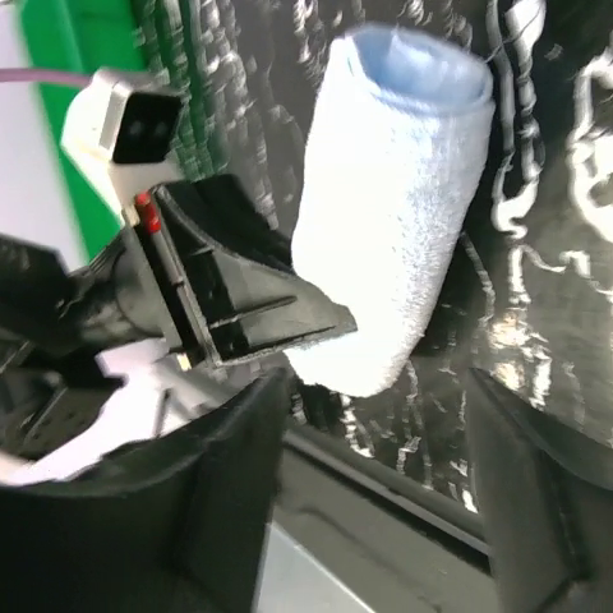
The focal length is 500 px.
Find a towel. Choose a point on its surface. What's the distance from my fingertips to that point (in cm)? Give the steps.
Where the fingertips would meet: at (374, 377), depth ≈ 14.9 cm
Towel: at (405, 107), depth ≈ 18.5 cm
Forward = object depth − fingertip depth = 18.5 − 14.9 = 3.6 cm
Right of the fingertips ≈ 1.1 cm
Down from the fingertips ≈ -9.5 cm
Straight-line distance = √(forward² + right² + down²) = √(3.6² + 1.1² + (-9.5)²) = 10.2 cm
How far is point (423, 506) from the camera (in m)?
0.346
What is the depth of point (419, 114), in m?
0.185
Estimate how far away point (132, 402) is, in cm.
81.4
